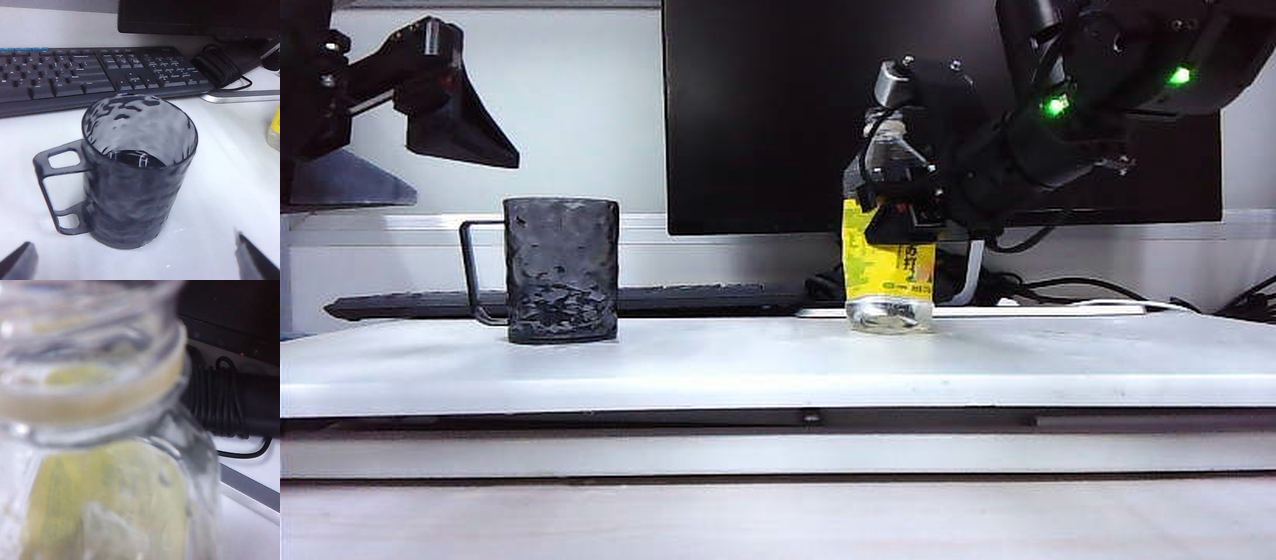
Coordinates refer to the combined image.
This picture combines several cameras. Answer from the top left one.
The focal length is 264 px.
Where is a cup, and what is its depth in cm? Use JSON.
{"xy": [135, 175], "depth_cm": 14.8}
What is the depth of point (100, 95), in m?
0.32
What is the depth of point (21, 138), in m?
0.28
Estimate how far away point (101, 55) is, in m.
0.39
